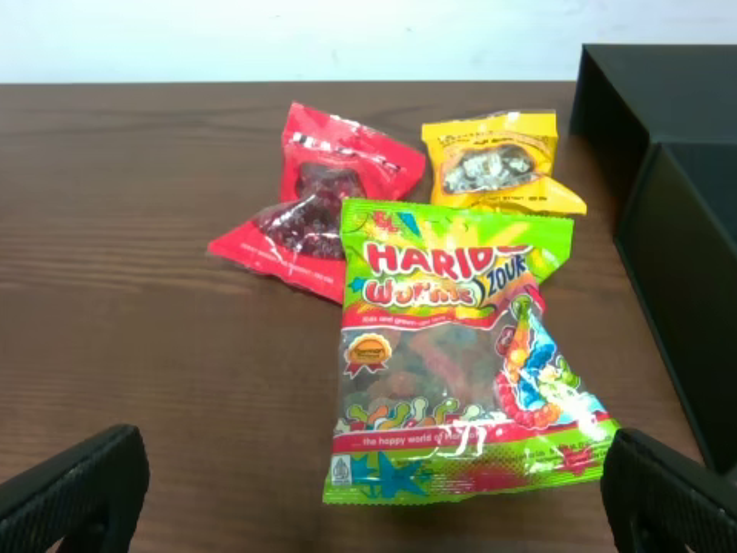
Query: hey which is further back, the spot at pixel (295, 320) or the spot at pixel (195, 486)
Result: That's the spot at pixel (295, 320).
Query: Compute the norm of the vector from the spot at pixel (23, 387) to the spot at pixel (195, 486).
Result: About 5.0 inches apart.
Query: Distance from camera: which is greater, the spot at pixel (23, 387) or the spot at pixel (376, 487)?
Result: the spot at pixel (23, 387)
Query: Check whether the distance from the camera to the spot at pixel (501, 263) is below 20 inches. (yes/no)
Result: yes
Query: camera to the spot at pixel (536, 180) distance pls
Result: Estimated at 13.0 inches.
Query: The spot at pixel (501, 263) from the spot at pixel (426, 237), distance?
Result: Looks like 1.8 inches.
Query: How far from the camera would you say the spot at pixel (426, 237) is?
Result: Estimated at 11.6 inches.
